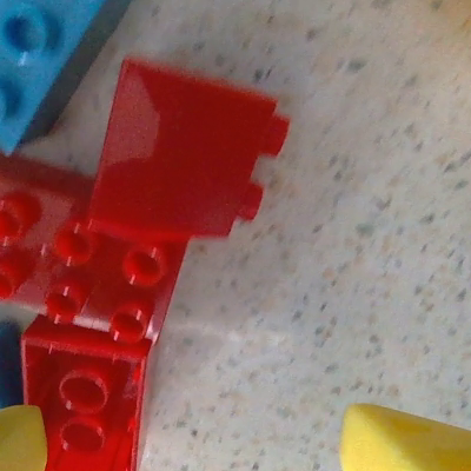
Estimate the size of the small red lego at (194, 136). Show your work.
Physical size: about 3.2 cm
Edges: (167, 240), (210, 80)
Apparent size = sqrt((210 - 167)^2 + (240 - 80)^2) = 166 px
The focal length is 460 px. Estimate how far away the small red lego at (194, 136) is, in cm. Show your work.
Depth = focal length * physical size / apparent size = 460 * 3.2 / 166 = 8.9 cm
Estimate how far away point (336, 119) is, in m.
0.106
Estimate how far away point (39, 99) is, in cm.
9.3
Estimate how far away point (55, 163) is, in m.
0.118
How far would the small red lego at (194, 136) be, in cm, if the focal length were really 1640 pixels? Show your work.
Depth = focal length * physical size / apparent size = 1640 * 3.2 / 166 = 31.6 cm
